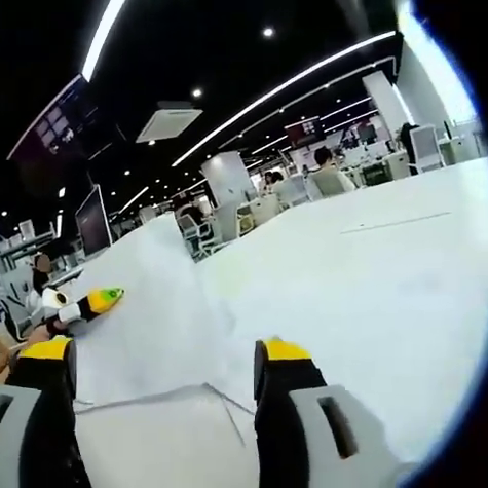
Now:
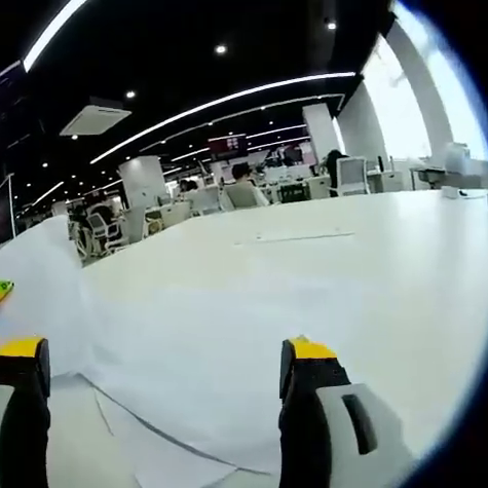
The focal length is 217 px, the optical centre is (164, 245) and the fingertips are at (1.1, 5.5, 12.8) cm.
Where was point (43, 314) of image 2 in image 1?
[159, 321]
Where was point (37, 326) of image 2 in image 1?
[156, 334]
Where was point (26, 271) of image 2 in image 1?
[135, 276]
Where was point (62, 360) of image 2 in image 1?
[187, 370]
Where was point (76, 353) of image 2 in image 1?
[204, 362]
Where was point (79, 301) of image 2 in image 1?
[204, 304]
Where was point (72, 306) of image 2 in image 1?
[192, 310]
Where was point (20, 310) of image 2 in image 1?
[132, 318]
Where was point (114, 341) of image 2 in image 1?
[241, 345]
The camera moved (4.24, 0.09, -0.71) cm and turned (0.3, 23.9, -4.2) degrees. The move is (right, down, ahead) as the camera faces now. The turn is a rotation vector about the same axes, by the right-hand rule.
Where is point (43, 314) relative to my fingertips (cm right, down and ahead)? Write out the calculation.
Same point in image 1: (159, 321)
Lens distortion: too large to triangulate
Estimated depth: about 22.0 cm
Right of the camera: about -14.5 cm
Down from the camera: about 8.3 cm
From the fingertips = (right, down, depth) - fingertips = (-14.5, 8.3, 22.0) - (1.1, 5.5, 12.8) = (-15.6, 2.8, 9.2) cm
Between the fingers? no
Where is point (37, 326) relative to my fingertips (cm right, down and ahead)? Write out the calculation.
Same point in image 1: (156, 334)
Lens distortion: too large to triangulate
Estimated depth: about 21.0 cm
Right of the camera: about -15.0 cm
Down from the camera: about 9.5 cm
From the fingertips = (right, down, depth) - fingertips = (-15.0, 9.5, 21.0) - (1.1, 5.5, 12.8) = (-16.1, 4.0, 8.2) cm
Between the fingers? no
